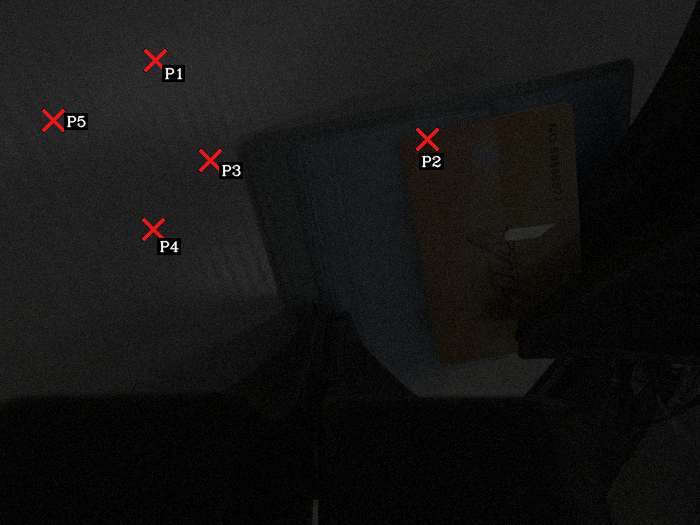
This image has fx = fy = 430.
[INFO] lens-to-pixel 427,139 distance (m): 0.131
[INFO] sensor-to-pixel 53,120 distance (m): 0.102
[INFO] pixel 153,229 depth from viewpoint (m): 0.118
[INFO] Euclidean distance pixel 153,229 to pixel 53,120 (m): 0.034
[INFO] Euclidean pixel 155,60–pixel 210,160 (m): 0.029
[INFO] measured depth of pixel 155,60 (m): 0.115
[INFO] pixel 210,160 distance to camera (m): 0.126
